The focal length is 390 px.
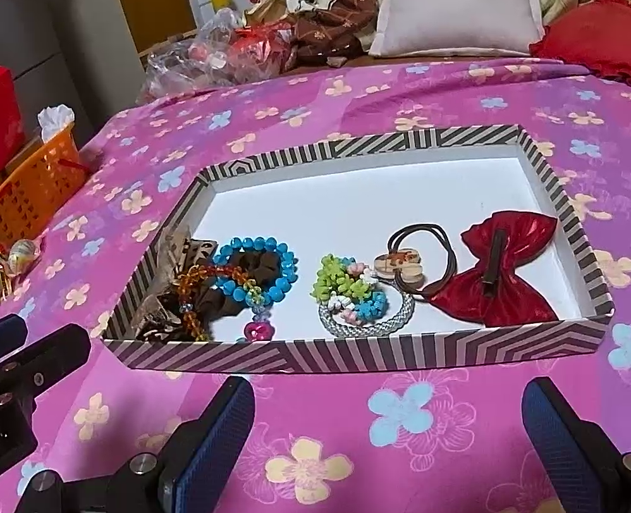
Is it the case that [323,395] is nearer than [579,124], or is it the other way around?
[323,395]

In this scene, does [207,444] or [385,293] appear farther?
[385,293]

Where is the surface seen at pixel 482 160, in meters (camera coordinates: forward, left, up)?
(0.342, -0.157, 0.094)

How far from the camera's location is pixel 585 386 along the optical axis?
167mm

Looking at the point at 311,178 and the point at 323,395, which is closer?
the point at 323,395

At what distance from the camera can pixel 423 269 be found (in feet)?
0.86

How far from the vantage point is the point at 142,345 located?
9.35 inches

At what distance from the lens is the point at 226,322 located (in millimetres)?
279

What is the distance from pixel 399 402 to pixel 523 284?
4.15 inches

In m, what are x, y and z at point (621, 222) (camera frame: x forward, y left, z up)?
(0.242, -0.243, 0.032)

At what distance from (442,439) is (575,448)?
121 millimetres

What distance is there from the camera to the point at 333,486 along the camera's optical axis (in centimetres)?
17.4

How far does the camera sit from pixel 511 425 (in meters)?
0.17

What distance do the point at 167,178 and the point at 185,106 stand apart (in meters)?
0.42

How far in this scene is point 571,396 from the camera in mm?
166

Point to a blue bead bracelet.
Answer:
(278, 267)

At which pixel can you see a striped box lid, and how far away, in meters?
[354,350], 0.200 meters

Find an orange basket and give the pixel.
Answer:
(22,194)

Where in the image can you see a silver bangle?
[385,329]

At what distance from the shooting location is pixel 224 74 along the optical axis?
3.082 ft

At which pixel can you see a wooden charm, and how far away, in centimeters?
(411, 260), 26.1 centimeters

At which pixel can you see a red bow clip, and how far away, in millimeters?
[496,270], 221 millimeters

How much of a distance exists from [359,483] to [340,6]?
1014mm
